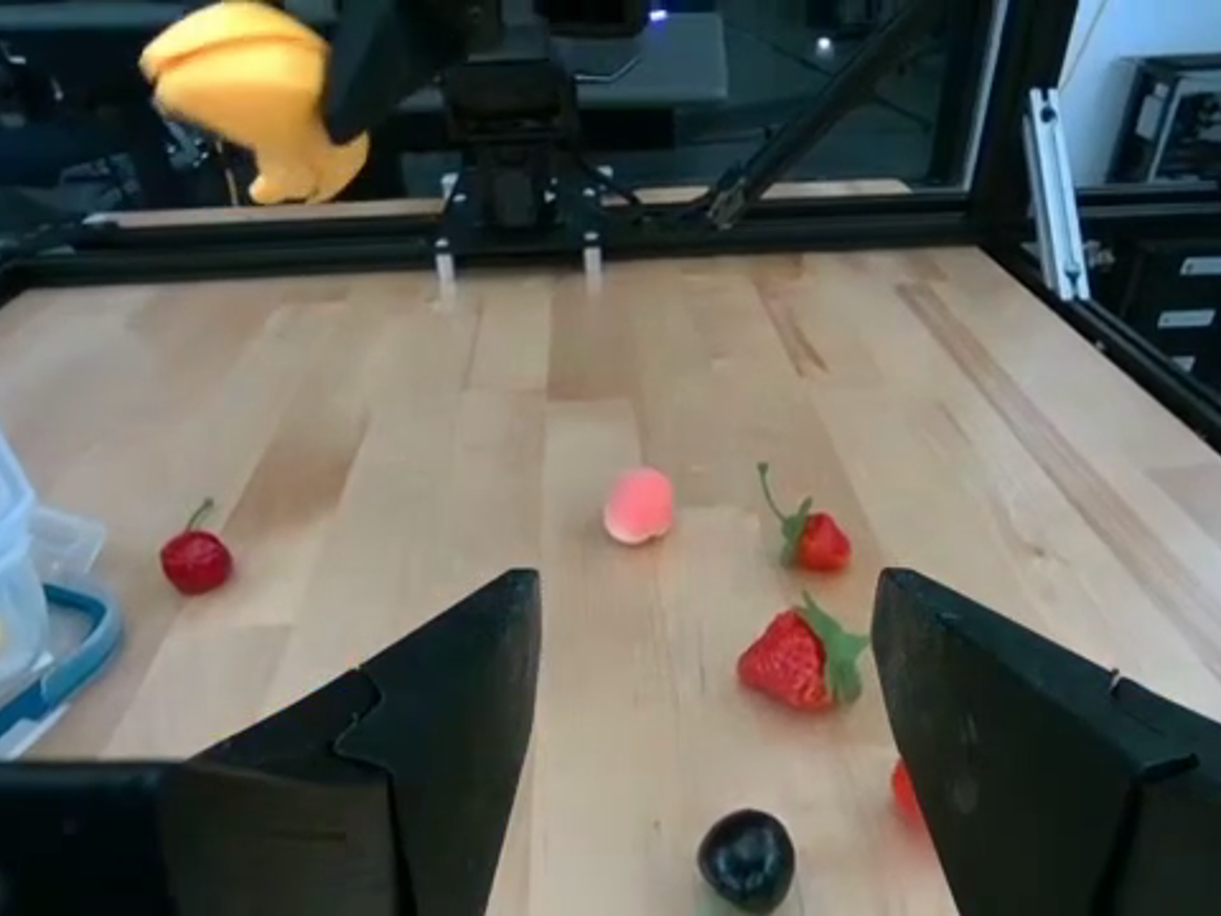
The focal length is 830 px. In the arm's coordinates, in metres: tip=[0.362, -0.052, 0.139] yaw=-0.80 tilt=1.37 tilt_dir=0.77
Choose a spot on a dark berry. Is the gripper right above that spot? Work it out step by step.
Dark berry: pixel (746, 856)
Where the gripper would land: below the picture
Error right in the picture ~ 0.016 m
Error up in the picture ~ 0.046 m
Picture right, in the arm's axes = (cos(yaw), sin(yaw)) = (cos(-0.80), sin(-0.80)) = (0.697, -0.717)
Picture up, in the arm's axes = (-sin(yaw), cos(yaw)) = (0.717, 0.697)
Move = error right * picture right + error up * picture up = 0.016 * (0.697, -0.717) + 0.046 * (0.717, 0.697) = (0.044, 0.021) m
Goal = tip + move = (0.362, -0.052) + (0.044, 0.021) = (0.406, -0.031) m
Distance to move = sqrt(0.044**2 + 0.021**2) = 0.049 m
Lined up (within 0.02 m)? 0.049 >= 0.02, so no
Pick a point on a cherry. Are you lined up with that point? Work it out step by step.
Cherry: pixel (199, 558)
Where the gripper would land: below the picture
Error right in the picture ~ -0.185 m
Error up in the picture ~ 0.173 m
Picture right, in the arm's axes = (cos(yaw), sin(yaw)) = (cos(-0.80), sin(-0.80)) = (0.697, -0.717)
Picture up, in the arm's axes = (-sin(yaw), cos(yaw)) = (0.717, 0.697)
Move = error right * picture right + error up * picture up = -0.185 * (0.697, -0.717) + 0.173 * (0.717, 0.697) = (-0.005, 0.253) m
Goal = tip + move = (0.362, -0.052) + (-0.005, 0.253) = (0.357, 0.201) m
Distance to move = sqrt((-0.005)**2 + 0.253**2) = 0.253 m
Lined up (within 0.02 m)? 0.253 >= 0.02, so no
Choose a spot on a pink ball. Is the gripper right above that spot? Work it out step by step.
Pink ball: pixel (642, 505)
Where the gripper would land: below the picture
Error right in the picture ~ -0.011 m
Error up in the picture ~ 0.199 m
Picture right, in the arm's axes = (cos(yaw), sin(yaw)) = (cos(-0.80), sin(-0.80)) = (0.697, -0.717)
Picture up, in the arm's axes = (-sin(yaw), cos(yaw)) = (0.717, 0.697)
Move = error right * picture right + error up * picture up = -0.011 * (0.697, -0.717) + 0.199 * (0.717, 0.697) = (0.135, 0.147) m
Goal = tip + move = (0.362, -0.052) + (0.135, 0.147) = (0.497, 0.095) m
Distance to move = sqrt(0.135**2 + 0.147**2) = 0.200 m
Lined up (within 0.02 m)? 0.200 >= 0.02, so no
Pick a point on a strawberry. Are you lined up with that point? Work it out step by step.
Strawberry: pixel (792, 655)
Where the gripper would land: below the picture
Error right in the picture ~ 0.037 m
Error up in the picture ~ 0.112 m
Picture right, in the arm's axes = (cos(yaw), sin(yaw)) = (cos(-0.80), sin(-0.80)) = (0.697, -0.717)
Picture up, in the arm's axes = (-sin(yaw), cos(yaw)) = (0.717, 0.697)
Move = error right * picture right + error up * picture up = 0.037 * (0.697, -0.717) + 0.112 * (0.717, 0.697) = (0.106, 0.052) m
Goal = tip + move = (0.362, -0.052) + (0.106, 0.052) = (0.468, 0.000) m
Distance to move = sqrt(0.106**2 + 0.052**2) = 0.118 m
Lined up (within 0.02 m)? 0.118 >= 0.02, so no
